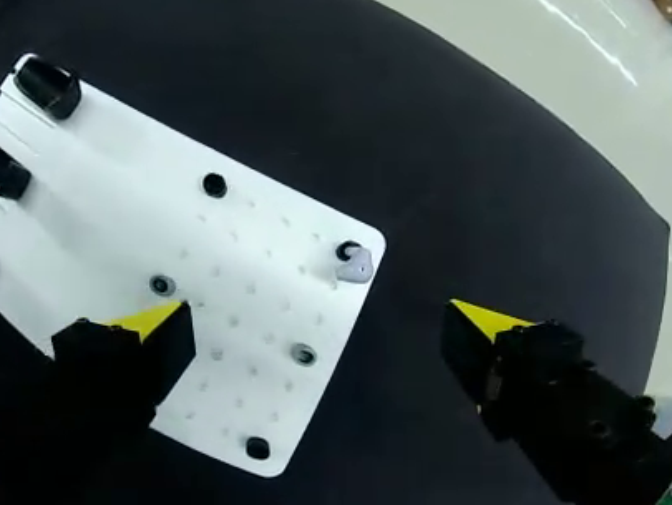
Input: The earbud near 354,264 is how far from the point at 377,120?
[1] 5.2 centimeters [2] 10.7 centimeters
Output: [2] 10.7 centimeters
Input: Please tell me the depth of the point at 468,343 as seen from the camera.
[1] 5.8 centimeters [2] 9.8 centimeters
Output: [2] 9.8 centimeters
Input: From the camera, how far is the point at 485,329?
[1] 5.5 centimeters [2] 3.4 centimeters [3] 9.1 centimeters [4] 2.0 centimeters
Output: [3] 9.1 centimeters
Input: Range to the earbud near 354,264?
[1] 16.2 centimeters [2] 10.5 centimeters
Output: [1] 16.2 centimeters
Input: How far off is the point at 626,127 from whoever took this picture?
[1] 30.8 centimeters [2] 66.4 centimeters [3] 45.3 centimeters [4] 97.4 centimeters
Output: [1] 30.8 centimeters
Input: For the point at 540,143 and the point at 261,431, how much farther from the camera is the first?
[1] 13.4 centimeters [2] 7.9 centimeters
Output: [2] 7.9 centimeters
Input: Find the distance between the point at 377,120 and the camera.
[1] 81.0 centimeters [2] 11.1 centimeters [3] 41.8 centimeters [4] 21.6 centimeters
Output: [4] 21.6 centimeters
